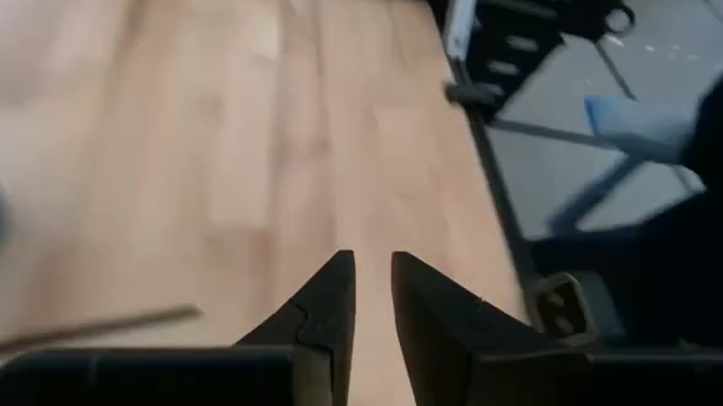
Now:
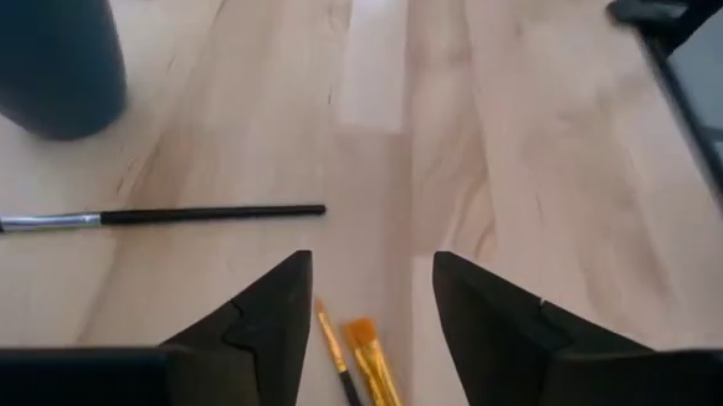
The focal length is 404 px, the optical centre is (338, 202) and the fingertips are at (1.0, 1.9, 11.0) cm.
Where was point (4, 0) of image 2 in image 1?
out of view
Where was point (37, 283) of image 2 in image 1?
out of view
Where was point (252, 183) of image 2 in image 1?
[132, 293]
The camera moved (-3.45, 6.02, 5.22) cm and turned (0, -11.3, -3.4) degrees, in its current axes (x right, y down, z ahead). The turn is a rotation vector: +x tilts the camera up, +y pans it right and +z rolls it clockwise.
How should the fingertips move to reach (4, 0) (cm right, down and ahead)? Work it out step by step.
Match in image 1: out of view, so can't triangulate
Depth by eye ≈ 14.1 cm
Right of the camera ≈ -11.8 cm
Down from the camera ≈ -7.1 cm
Offset = (right, down, depth) − fingertips = (-11.8, -7.1, 14.1) − (1.0, 1.9, 11.0) = (-12.8, -9.0, 3.1) cm
Between the fingers? no
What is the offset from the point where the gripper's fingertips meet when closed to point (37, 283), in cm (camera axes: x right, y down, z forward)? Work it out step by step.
Match in image 1: out of view, so can't triangulate
Depth by eye ≈ 17.2 cm
Right of the camera ≈ -13.0 cm
Down from the camera ≈ 3.5 cm
Offset = (right, down, depth) − fingertips = (-13.0, 3.5, 17.2) − (1.0, 1.9, 11.0) = (-14.0, 1.6, 6.2) cm
Between the fingers? no
